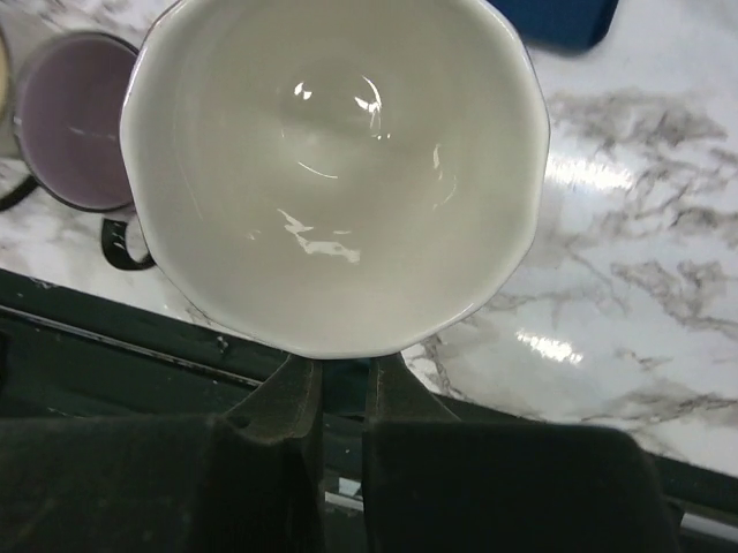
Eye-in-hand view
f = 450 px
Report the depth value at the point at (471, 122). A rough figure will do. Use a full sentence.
In camera coordinates, the point at (471, 122) has a depth of 101 mm.
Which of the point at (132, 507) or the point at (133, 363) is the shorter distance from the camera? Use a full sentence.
When the point at (132, 507) and the point at (133, 363) are compared by distance to the camera, the closer is the point at (132, 507).
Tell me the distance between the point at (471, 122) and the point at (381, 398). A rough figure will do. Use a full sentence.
The actual distance between the point at (471, 122) and the point at (381, 398) is close to 63 mm.
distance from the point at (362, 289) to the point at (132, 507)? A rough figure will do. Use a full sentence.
Between the point at (362, 289) and the point at (132, 507), the distance is 85 mm.
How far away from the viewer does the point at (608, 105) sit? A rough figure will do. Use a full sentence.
Looking through the camera, the point at (608, 105) is about 275 mm away.
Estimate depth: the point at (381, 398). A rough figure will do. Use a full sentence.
Seen from the camera, the point at (381, 398) lies at a depth of 87 mm.
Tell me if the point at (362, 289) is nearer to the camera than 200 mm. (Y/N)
Y
